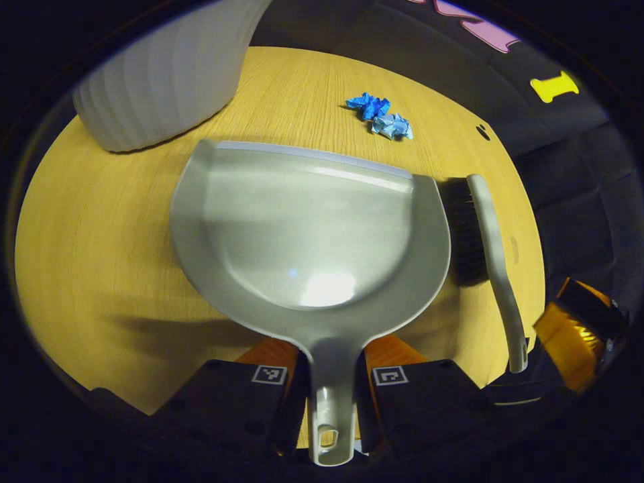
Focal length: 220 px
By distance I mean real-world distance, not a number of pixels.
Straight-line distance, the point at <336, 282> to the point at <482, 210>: 17.2 centimeters.
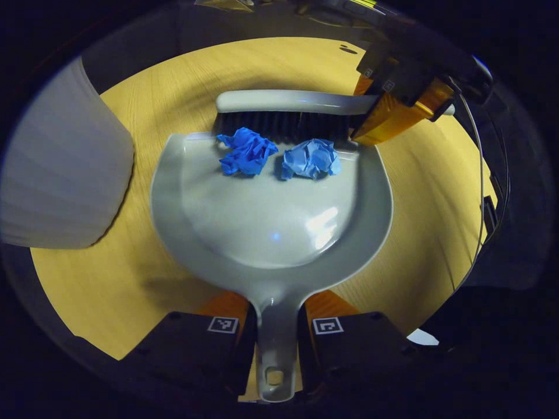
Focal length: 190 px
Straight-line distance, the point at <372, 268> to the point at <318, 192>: 10.3 centimeters.
